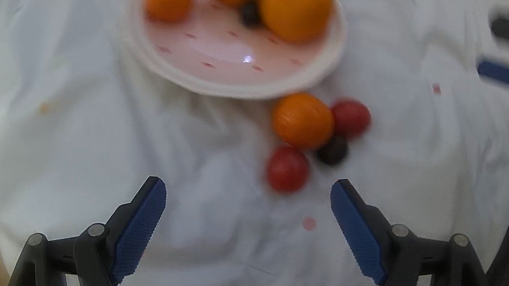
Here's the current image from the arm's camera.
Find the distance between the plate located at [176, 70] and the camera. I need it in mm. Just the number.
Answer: 160
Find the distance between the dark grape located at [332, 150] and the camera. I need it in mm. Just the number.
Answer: 164
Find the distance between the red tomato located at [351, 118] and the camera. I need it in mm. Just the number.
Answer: 166
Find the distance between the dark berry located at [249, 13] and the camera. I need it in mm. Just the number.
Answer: 193
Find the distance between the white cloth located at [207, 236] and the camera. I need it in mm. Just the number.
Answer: 140
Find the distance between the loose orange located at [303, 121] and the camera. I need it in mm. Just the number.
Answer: 151
